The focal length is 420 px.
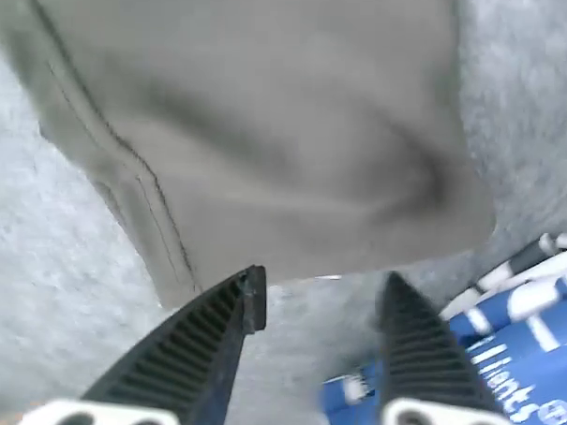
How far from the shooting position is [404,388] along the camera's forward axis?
0.271 feet

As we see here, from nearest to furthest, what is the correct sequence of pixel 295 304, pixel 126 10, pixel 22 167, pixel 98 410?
pixel 98 410
pixel 126 10
pixel 22 167
pixel 295 304

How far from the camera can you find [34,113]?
0.19 metres

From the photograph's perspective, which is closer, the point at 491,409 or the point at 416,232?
the point at 491,409

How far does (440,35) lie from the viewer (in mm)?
177

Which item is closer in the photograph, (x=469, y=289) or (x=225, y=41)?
(x=225, y=41)

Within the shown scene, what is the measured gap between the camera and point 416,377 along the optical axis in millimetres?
85

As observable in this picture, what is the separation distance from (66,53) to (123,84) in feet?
0.08

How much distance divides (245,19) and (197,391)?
147 mm

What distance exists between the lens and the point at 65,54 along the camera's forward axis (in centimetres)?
18.0

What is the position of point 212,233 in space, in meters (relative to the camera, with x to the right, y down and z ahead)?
(-0.036, 0.011, 0.214)

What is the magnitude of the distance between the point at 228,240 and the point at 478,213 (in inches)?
4.94

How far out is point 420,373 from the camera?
0.283 ft

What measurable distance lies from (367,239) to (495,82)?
92mm

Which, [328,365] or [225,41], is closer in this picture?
[225,41]

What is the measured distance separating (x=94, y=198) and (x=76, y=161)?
0.02 metres

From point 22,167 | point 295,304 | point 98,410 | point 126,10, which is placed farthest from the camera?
point 295,304

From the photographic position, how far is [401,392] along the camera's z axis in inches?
3.21

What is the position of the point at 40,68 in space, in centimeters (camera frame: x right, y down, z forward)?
(-10.3, -6.1, 18.2)

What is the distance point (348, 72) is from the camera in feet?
0.60

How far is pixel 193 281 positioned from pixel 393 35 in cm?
15.3

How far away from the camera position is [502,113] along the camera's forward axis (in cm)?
18.9

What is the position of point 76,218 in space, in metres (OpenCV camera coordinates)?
(-0.102, 0.003, 0.211)
